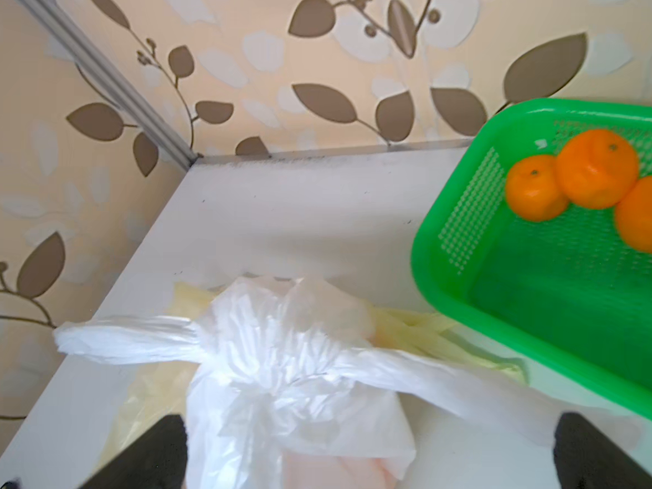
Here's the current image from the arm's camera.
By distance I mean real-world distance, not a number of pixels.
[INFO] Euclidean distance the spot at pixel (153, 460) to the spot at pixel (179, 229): 71.9cm
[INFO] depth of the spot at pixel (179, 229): 76.3cm
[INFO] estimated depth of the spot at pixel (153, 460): 9.0cm
